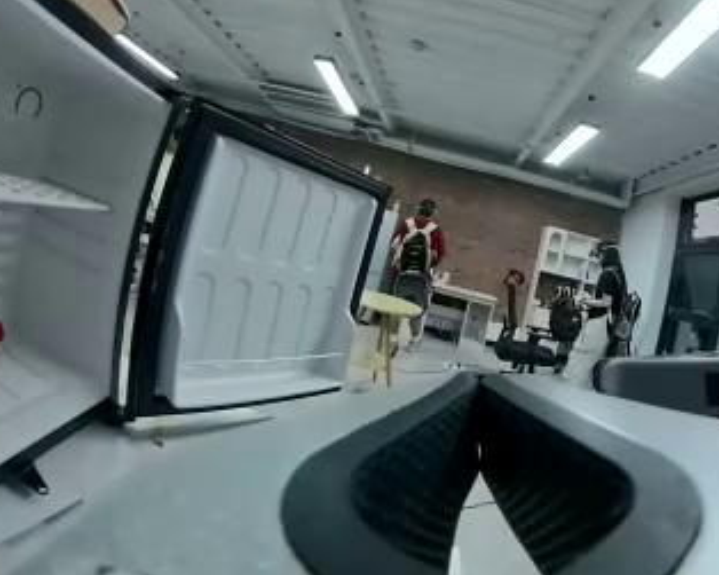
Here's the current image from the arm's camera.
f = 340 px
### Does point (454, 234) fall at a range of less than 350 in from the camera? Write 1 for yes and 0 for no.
1

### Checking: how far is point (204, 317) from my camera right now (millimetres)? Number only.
556

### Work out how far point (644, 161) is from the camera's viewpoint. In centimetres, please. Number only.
306.6

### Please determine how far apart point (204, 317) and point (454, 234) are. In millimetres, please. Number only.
4050

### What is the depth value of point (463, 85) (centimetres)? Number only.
301.4

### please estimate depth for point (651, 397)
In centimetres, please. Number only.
15.7

